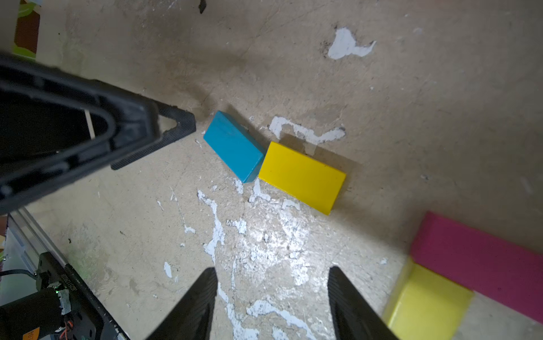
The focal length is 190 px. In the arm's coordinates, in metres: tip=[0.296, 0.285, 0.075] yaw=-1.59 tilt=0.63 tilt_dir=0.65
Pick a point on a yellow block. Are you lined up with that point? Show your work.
Yellow block: at (304, 177)
Going straight down, the gripper lands at: (304, 238)
Gap right in the image ≈ 0.004 m
Gap up in the image ≈ 0.046 m
Image right, in the arm's axes = (cos(yaw), sin(yaw)) = (cos(-1.59), sin(-1.59)) = (-0.019, -1.000)
Image up, in the arm's axes = (-sin(yaw), cos(yaw)) = (1.000, -0.019)
Move = gap right × image right + gap up × image up = 0.004 × (-0.019, -1.000) + 0.046 × (1.000, -0.019) = (0.046, -0.005) m
Target = tip + move = (0.296, 0.285) + (0.046, -0.005) = (0.342, 0.280) m
Distance to move = √(0.046² + (-0.005)²) = 0.046 m
Lined up (within 0.02 m)? 0.046 ≥ 0.02, so no
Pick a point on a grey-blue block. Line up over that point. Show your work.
Grey-blue block: at (227, 137)
Going straight down, the gripper lands at: (304, 238)
Gap right in the image ≈ -0.065 m
Gap up in the image ≈ 0.078 m
Image right, in the arm's axes = (cos(yaw), sin(yaw)) = (cos(-1.59), sin(-1.59)) = (-0.019, -1.000)
Image up, in the arm's axes = (-sin(yaw), cos(yaw)) = (1.000, -0.019)
Move = gap right × image right + gap up × image up = -0.065 × (-0.019, -1.000) + 0.078 × (1.000, -0.019) = (0.079, 0.064) m
Target = tip + move = (0.296, 0.285) + (0.079, 0.064) = (0.375, 0.349) m
Distance to move = √(0.079² + 0.064²) = 0.102 m
Lined up already (within 0.02 m)? 0.102 ≥ 0.02, so no
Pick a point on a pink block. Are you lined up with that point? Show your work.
Pink block: at (496, 268)
Going straight down, the gripper lands at: (304, 238)
Gap right in the image ≈ 0.105 m
Gap up in the image ≈ 0.005 m (measured in the arm's xy plane; from this camera angle, the point appears below the landing spot)
Image right, in the arm's axes = (cos(yaw), sin(yaw)) = (cos(-1.59), sin(-1.59)) = (-0.019, -1.000)
Image up, in the arm's axes = (-sin(yaw), cos(yaw)) = (1.000, -0.019)
Move = gap right × image right + gap up × image up = 0.105 × (-0.019, -1.000) + 0.005 × (1.000, -0.019) = (0.003, -0.105) m
Target = tip + move = (0.296, 0.285) + (0.003, -0.105) = (0.299, 0.180) m
Distance to move = √(0.003² + (-0.105)²) = 0.105 m
Lined up (within 0.02 m)? 0.105 ≥ 0.02, so no
